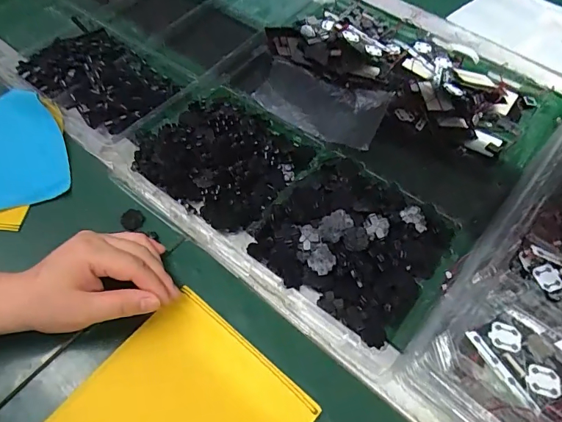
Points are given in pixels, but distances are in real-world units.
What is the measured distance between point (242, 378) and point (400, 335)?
13.4 cm

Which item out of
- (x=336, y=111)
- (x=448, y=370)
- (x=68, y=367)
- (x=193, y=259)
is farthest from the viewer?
(x=336, y=111)

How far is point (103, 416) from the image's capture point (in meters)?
0.319

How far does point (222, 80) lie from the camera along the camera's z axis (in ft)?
1.704

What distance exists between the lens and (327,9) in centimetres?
63.1

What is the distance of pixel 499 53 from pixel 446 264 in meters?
0.366

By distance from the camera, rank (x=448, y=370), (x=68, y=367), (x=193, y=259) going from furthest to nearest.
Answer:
1. (x=193, y=259)
2. (x=68, y=367)
3. (x=448, y=370)

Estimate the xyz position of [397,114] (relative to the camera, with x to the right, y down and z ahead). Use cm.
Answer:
(13.2, -11.0, 50.4)

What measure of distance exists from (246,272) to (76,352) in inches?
6.30

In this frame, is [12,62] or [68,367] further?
[12,62]

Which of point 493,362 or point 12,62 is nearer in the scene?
point 493,362

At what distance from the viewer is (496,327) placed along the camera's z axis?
337 mm

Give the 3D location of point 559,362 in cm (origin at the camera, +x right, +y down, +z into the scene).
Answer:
(19.8, 10.8, 32.5)

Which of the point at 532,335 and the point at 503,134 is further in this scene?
the point at 503,134

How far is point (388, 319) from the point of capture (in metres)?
0.370

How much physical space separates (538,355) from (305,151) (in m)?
0.271

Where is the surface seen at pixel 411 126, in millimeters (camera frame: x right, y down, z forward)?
(147, -95, 502)

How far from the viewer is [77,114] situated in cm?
46.5

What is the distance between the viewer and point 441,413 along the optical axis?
0.351 m

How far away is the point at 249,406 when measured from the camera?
33.1 cm

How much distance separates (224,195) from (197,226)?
1.62 inches

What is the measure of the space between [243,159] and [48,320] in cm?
22.5

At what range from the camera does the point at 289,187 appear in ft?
1.442
